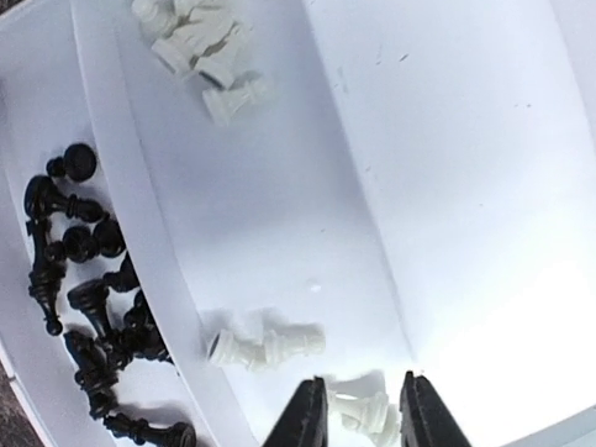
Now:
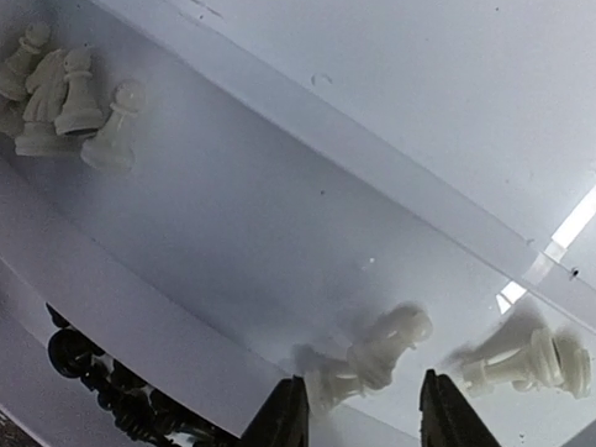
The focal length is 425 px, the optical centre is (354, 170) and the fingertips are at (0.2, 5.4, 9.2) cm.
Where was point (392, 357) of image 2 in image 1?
[289, 353]
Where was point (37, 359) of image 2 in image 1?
[1, 182]
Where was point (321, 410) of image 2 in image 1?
[210, 360]
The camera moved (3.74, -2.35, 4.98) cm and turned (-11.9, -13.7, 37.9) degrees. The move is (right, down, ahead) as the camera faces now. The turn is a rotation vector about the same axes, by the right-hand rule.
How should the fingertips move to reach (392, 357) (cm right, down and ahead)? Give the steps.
In image 1: (289, 353)
Lens distortion: significant, but it mostly cancels in the depth
With the camera's turn undone = (289, 353) rotated by (11.9, 13.7, -37.9) degrees = (479, 233)
Parallax in y = 233 - 357 = -124 px
Pixels from centre = 233 - 170 = 63 px
Depth = (focal length × move down - pixels from centre × move ahead) / parallax = (425 × (-2.35) - 63 × 4.98) / (-124) = (-998.75 - 313.74) / (-124) = -1312.49 / (-124) = 10.6 cm
Right of the camera ≈ 1.0 cm
Down from the camera ≈ 5.0 cm
Offset = (right, down, depth) - fingertips = (1.0, 5.0, 10.6) - (0.2, 5.4, 9.2) = (0.8, -0.4, 1.4) cm
If I closed now, would that point be between the fingertips? maybe
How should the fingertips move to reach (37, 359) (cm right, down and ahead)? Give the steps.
In image 1: (1, 182)
Lens distortion: too large to triangulate
Estimated depth ≈ 13.3 cm
Right of the camera ≈ -13.5 cm
Down from the camera ≈ 8.1 cm
Offset = (right, down, depth) - fingertips = (-13.5, 8.1, 13.3) - (0.2, 5.4, 9.2) = (-13.7, 2.7, 4.1) cm
If I closed now, would that point be between the fingertips? no
